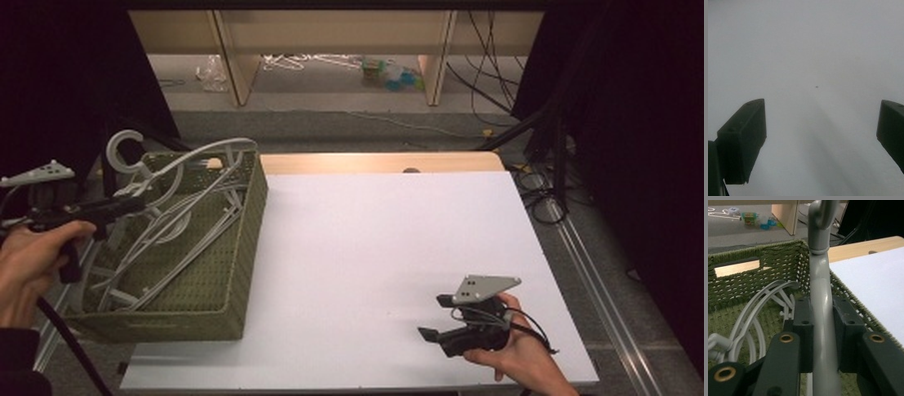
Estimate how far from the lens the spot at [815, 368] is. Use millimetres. Maybe 82 mm.
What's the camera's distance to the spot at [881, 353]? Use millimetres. The camera is 62 mm from the spot at [881, 353].
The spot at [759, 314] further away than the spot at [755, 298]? yes
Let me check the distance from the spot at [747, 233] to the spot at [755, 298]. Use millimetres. Around 1696 mm, point to point.
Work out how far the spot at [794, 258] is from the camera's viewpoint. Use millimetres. Its depth is about 378 mm.
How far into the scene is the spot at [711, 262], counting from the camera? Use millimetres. That's 289 mm.
